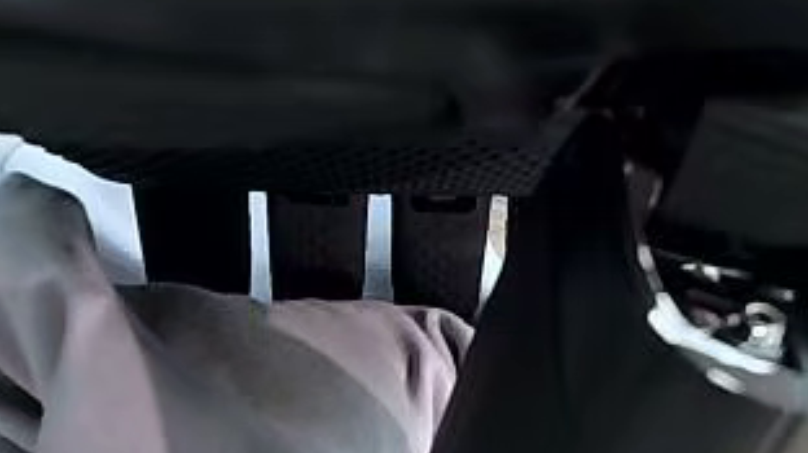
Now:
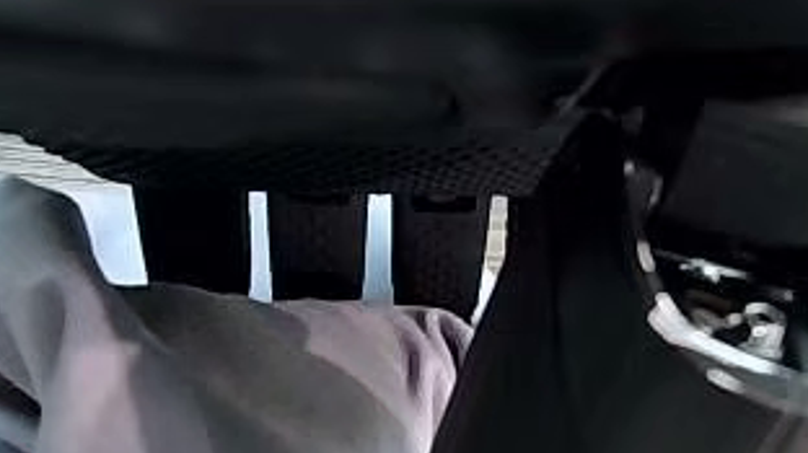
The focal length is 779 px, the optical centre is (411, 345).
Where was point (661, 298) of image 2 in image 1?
on the gripper
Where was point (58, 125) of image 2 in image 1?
on the gripper
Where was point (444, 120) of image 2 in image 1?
on the gripper
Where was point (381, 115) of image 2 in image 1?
on the gripper
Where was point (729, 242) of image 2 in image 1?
on the gripper
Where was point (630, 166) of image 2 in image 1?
on the gripper
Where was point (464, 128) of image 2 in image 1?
on the gripper
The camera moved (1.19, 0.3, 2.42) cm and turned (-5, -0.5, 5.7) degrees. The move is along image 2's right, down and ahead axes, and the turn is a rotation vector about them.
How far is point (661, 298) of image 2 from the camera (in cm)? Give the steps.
Match in image 1: it moves with the camera, so can't triangulate
Depth by eye ≈ 6.5 cm
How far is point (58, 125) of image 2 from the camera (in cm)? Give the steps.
Match in image 1: it moves with the camera, so can't triangulate
Depth by eye ≈ 6.6 cm
